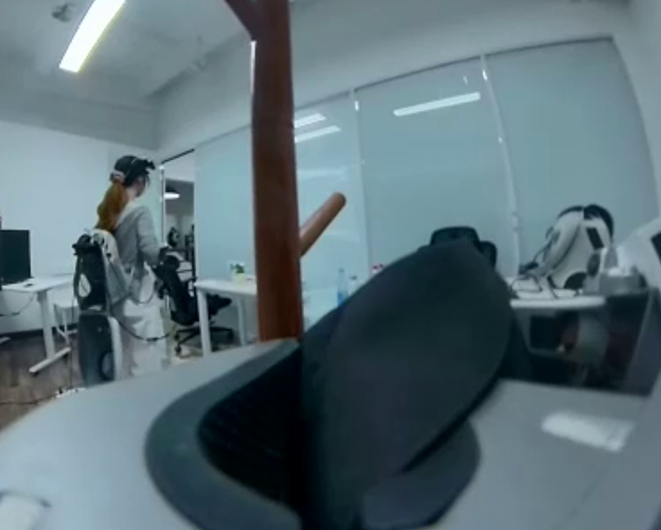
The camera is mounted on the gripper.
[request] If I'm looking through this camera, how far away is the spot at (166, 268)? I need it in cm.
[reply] 239.8 cm
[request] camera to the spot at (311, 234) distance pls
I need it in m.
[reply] 0.207 m
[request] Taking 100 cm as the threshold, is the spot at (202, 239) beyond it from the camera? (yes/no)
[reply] yes
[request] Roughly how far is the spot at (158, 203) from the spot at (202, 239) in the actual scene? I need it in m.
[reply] 1.223 m
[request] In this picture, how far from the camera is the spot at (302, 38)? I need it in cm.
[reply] 221.7 cm
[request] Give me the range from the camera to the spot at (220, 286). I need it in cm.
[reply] 219.5 cm
